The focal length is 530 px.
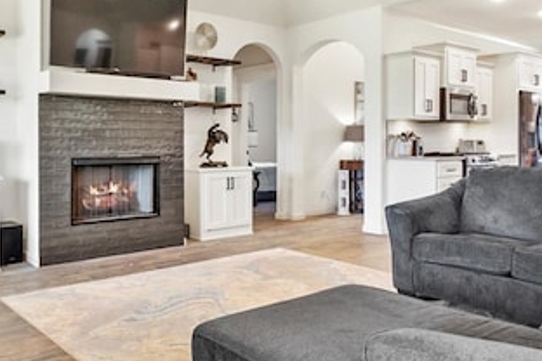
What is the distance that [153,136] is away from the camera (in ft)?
17.9

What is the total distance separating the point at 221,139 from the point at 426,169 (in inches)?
97.5

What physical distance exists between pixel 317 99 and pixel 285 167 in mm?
1269

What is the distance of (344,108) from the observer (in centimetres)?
867

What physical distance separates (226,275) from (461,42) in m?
5.51

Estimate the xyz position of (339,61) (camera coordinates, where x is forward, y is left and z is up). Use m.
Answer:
(8.49, -1.07, 1.92)

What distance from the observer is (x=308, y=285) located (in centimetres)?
423

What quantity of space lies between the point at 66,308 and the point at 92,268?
114 centimetres

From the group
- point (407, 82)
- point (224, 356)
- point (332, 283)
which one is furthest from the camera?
point (407, 82)

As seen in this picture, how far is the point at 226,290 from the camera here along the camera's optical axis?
4.01m

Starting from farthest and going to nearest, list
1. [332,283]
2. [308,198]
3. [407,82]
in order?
[308,198] > [407,82] > [332,283]

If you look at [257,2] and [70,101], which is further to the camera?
[257,2]

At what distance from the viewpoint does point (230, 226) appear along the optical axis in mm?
6259

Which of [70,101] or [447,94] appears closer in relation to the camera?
[70,101]

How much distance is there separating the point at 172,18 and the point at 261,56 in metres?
3.27

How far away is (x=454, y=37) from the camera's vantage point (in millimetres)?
7875

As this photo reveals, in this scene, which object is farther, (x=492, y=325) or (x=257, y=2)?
(x=257, y=2)

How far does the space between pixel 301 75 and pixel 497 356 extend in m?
6.71

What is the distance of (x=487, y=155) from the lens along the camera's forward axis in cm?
776

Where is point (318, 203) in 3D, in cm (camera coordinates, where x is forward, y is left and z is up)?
(818, -69, -32)

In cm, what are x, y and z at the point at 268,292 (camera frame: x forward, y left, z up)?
(399, 4, -80)

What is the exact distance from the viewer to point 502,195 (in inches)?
152

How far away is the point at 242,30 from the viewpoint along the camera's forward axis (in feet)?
22.9
